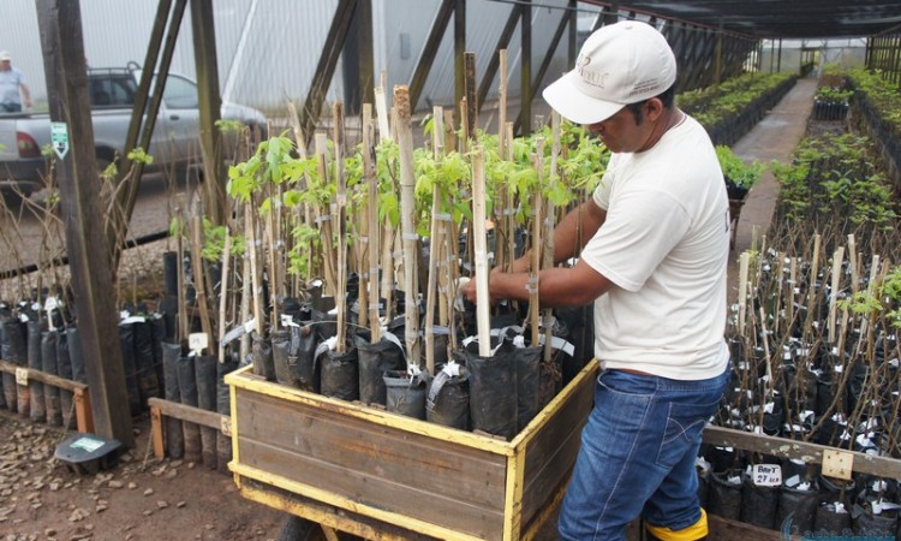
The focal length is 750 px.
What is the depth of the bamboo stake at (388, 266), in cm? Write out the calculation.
Edges: (388, 219), (384, 325)
Actual size: about 35.2 cm
Apparent size = sqrt((388 - 384)^2 + (325 - 219)^2) = 106 px
Depth = focal length * actual size / apparent size = 750 * 35.2 / 106 = 249.1 cm
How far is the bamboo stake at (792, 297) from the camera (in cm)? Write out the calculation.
Edges: (793, 257), (790, 329)
Actual size: about 36.2 cm
Apparent size = sqrt((793 - 790)^2 + (329 - 257)^2) = 72 px
Depth = focal length * actual size / apparent size = 750 * 36.2 / 72 = 377.1 cm
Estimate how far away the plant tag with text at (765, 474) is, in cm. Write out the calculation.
Edges: (749, 474), (782, 474)
Actual size: about 13.6 cm
Apparent size = 782 - 749 = 33 px
Depth = focal length * actual size / apparent size = 750 * 13.6 / 33 = 309.1 cm
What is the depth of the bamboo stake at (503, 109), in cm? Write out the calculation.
Edges: (503, 49), (502, 156)
Actual size: about 36.1 cm
Apparent size = sqrt((503 - 502)^2 + (156 - 49)^2) = 107 px
Depth = focal length * actual size / apparent size = 750 * 36.1 / 107 = 253.0 cm
